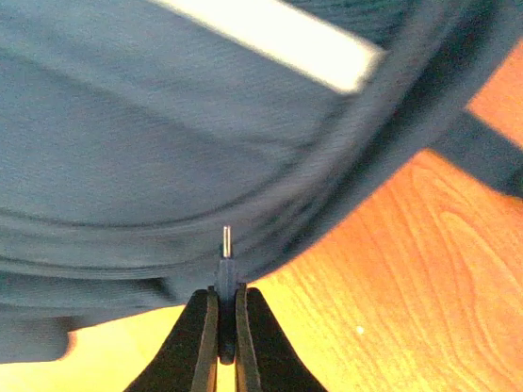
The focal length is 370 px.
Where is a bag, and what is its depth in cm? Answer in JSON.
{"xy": [61, 160], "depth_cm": 14.8}
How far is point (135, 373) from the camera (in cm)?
17.2
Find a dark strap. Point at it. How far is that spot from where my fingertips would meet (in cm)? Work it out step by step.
Where the fingertips would meet: pixel (225, 307), depth: about 9.5 cm
Dark strap: pixel (471, 144), depth: about 16.8 cm
Forward = object depth - fingertip depth = 16.8 - 9.5 = 7.3 cm
Right of the fingertips: about 11.4 cm
Down from the fingertips: about -4.8 cm
Straight-line distance = sqrt(forward^2 + right^2 + down^2) = sqrt(7.3^2 + 11.4^2 + (-4.8)^2) = 14.4 cm
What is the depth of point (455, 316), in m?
0.179
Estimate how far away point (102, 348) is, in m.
0.170
